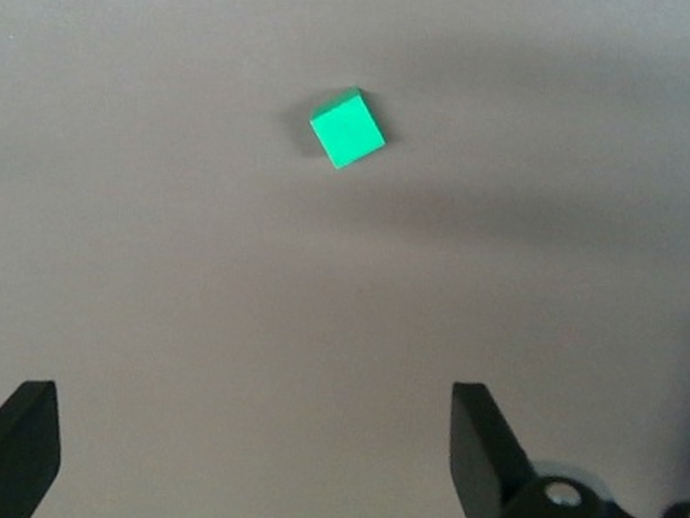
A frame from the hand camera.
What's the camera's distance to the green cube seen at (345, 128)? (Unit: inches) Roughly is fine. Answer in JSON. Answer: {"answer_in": 16}
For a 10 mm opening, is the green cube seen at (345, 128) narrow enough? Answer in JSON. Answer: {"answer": false}
